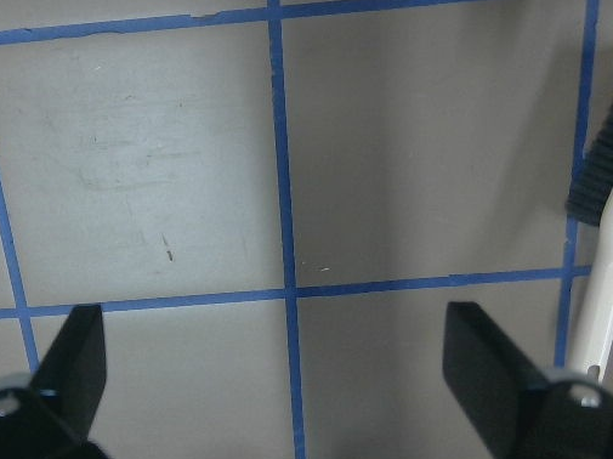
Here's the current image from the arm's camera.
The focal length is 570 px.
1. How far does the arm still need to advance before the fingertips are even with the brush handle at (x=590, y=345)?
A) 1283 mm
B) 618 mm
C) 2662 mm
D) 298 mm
D
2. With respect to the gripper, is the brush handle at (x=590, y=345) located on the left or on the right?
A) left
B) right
B
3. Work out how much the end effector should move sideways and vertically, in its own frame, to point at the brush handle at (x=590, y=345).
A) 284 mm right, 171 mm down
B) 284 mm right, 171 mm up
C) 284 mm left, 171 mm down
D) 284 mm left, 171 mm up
A
